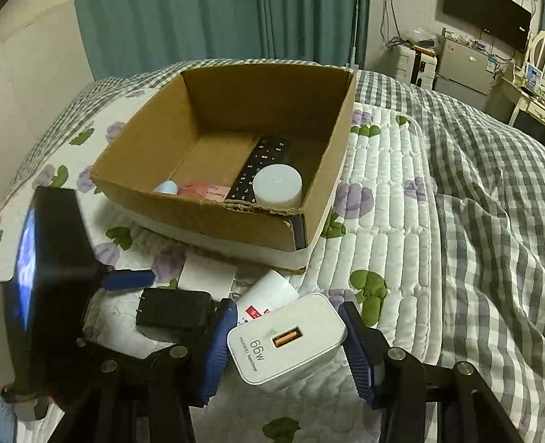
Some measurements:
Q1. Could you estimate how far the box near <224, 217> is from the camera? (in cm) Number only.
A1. 15.7

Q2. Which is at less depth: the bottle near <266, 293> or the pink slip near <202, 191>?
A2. bottle

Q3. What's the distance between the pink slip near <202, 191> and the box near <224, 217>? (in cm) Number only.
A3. 13.8

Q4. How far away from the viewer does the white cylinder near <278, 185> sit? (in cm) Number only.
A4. 16.1

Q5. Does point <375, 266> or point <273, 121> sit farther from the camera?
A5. point <273, 121>

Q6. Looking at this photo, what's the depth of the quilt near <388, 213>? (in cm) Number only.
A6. 22.3

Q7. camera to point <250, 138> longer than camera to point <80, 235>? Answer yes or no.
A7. Yes

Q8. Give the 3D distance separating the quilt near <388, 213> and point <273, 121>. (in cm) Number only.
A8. 18.7

